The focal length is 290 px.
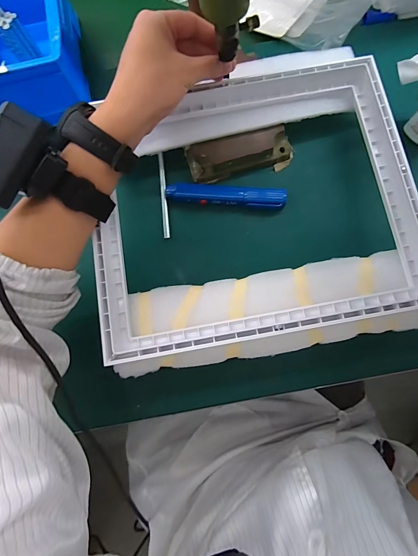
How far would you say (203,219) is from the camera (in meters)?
0.353

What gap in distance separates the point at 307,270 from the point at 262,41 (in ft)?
1.056

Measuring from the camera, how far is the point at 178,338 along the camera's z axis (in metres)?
0.295

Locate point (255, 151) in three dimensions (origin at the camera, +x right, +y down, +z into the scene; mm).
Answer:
(55, -148, 326)

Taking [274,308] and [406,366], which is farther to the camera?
[406,366]

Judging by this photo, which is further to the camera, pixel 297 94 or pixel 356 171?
pixel 356 171

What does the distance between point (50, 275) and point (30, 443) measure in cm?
11.7

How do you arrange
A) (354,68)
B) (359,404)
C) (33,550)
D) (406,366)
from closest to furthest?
(33,550)
(354,68)
(406,366)
(359,404)

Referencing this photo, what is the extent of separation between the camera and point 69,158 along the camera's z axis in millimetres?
230

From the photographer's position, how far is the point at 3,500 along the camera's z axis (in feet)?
0.596

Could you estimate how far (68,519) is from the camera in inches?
8.60

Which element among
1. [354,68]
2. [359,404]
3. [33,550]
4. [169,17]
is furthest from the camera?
[359,404]

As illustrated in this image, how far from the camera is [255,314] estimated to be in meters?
0.299

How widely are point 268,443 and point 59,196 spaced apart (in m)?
0.422

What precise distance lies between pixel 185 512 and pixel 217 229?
385mm

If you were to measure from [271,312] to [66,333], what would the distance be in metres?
0.198

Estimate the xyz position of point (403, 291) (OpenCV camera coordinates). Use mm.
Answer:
(196, 13, 288)

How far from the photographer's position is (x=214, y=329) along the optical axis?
11.60 inches

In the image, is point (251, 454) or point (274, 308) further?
point (251, 454)

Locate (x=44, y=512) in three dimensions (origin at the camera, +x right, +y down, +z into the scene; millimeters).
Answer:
(-103, 146, 205)

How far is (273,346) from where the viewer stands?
0.308 meters

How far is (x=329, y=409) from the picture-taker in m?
0.486

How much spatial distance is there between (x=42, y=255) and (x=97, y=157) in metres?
0.090
